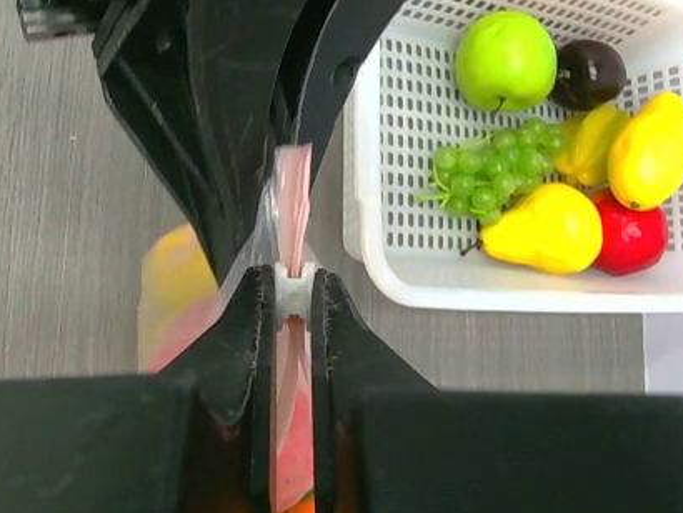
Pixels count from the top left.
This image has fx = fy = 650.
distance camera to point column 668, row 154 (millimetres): 505
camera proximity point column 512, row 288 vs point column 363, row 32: point column 363, row 32
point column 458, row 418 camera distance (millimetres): 36
